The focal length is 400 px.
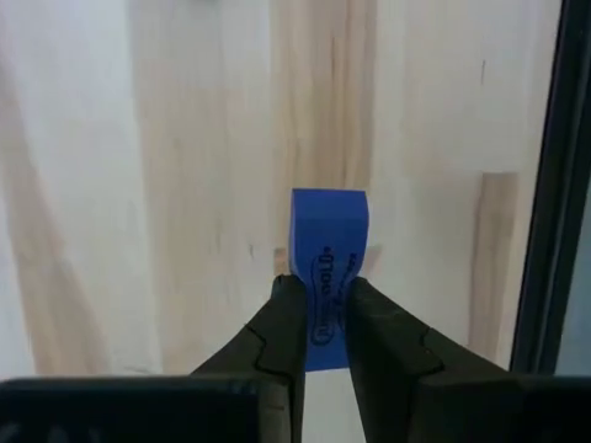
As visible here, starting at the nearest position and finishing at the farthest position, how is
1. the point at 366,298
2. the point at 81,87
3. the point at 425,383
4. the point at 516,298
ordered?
the point at 425,383, the point at 366,298, the point at 81,87, the point at 516,298

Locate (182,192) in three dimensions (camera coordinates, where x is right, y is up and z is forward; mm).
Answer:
(-39, 10, 136)

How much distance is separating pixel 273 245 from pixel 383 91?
6.6cm

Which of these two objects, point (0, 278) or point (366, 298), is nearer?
point (366, 298)

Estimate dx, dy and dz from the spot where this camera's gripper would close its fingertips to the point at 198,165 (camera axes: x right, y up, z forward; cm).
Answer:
(-4.1, 3.9, 2.6)

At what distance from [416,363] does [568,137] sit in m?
0.13

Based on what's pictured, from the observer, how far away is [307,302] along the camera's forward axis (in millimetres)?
90

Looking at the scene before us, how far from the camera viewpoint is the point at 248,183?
139mm

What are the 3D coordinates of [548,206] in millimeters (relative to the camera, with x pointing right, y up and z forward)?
(98, 6, 155)

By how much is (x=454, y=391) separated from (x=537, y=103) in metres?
0.14

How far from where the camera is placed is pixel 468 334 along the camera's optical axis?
0.540 feet

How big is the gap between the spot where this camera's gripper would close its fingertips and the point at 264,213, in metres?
0.04

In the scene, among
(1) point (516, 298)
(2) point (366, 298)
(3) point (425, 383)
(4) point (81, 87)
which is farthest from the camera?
(1) point (516, 298)

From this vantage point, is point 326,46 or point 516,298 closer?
point 326,46

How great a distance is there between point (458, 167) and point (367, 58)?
52 millimetres

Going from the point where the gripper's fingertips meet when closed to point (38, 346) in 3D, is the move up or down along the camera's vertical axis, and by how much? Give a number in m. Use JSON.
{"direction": "down", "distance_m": 0.025}

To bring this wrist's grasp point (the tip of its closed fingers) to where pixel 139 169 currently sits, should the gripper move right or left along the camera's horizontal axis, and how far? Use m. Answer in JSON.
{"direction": "left", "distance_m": 0.060}

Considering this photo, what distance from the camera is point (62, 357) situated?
14.2 centimetres

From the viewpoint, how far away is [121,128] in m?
0.13

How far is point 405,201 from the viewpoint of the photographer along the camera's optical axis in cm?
14.8

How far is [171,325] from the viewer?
0.478 ft

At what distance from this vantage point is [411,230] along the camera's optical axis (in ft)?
0.49

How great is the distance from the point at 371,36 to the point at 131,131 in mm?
86

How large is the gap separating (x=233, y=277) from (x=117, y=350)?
5.1cm

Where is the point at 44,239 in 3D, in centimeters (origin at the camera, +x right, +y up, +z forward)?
(-8.5, -0.6, 13.3)

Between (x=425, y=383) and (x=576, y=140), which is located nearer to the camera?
(x=425, y=383)

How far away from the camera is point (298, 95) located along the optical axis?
0.14 m
